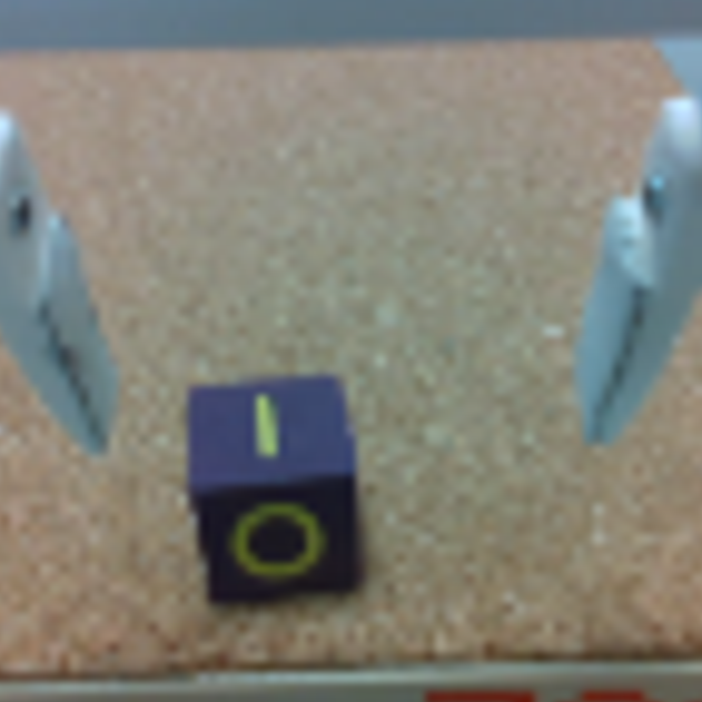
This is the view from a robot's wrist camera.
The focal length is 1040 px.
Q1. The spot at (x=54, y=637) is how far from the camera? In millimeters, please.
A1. 223

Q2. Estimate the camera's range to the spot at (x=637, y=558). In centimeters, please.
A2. 23.5

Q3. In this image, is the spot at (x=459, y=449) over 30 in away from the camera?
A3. No.

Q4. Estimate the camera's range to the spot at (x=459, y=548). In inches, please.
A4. 9.4

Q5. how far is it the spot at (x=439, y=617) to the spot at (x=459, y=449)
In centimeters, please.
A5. 5.4

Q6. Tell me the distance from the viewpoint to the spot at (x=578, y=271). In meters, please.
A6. 0.332

